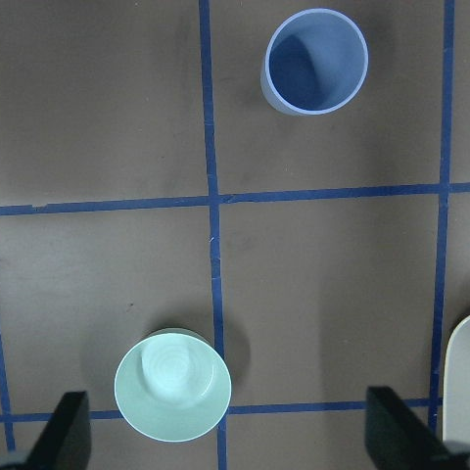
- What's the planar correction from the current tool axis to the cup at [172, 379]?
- Left: 35 mm; down: 137 mm
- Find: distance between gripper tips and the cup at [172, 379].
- Roughly 361 mm
